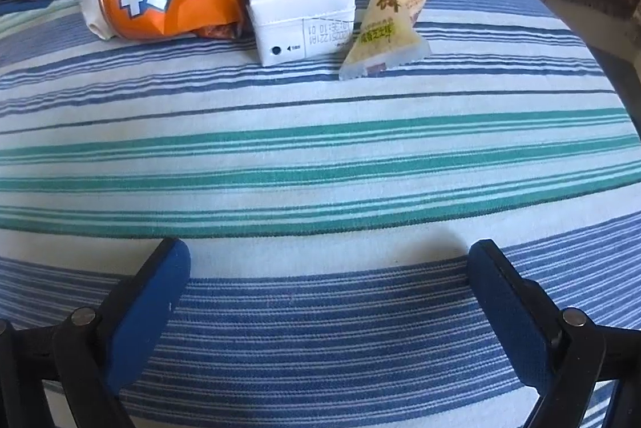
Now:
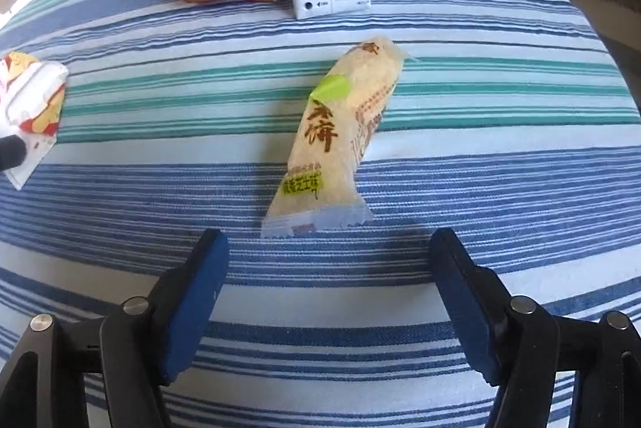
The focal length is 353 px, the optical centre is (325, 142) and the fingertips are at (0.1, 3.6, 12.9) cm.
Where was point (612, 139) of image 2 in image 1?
[629, 203]
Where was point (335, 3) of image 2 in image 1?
[310, 46]
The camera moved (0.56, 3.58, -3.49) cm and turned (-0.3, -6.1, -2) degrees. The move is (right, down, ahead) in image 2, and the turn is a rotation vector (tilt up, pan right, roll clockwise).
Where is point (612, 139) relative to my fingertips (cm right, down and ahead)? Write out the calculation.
In image 1: (629, 203)
Lens distortion: too large to triangulate
Depth by eye ≈ 13.9 cm
Right of the camera ≈ 15.0 cm
Down from the camera ≈ -0.2 cm
From the fingertips = (right, down, depth) − fingertips = (15.0, -0.2, 13.9) − (0.1, 3.6, 12.9) = (14.9, -3.8, 1.0) cm
Between the fingers? no
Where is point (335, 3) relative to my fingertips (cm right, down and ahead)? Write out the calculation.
In image 1: (310, 46)
Lens distortion: too large to triangulate
Depth by eye ≈ 19.7 cm
Right of the camera ≈ 0.6 cm
Down from the camera ≈ -8.2 cm
From the fingertips = (right, down, depth) − fingertips = (0.6, -8.2, 19.7) − (0.1, 3.6, 12.9) = (0.5, -11.8, 6.8) cm
Between the fingers? no
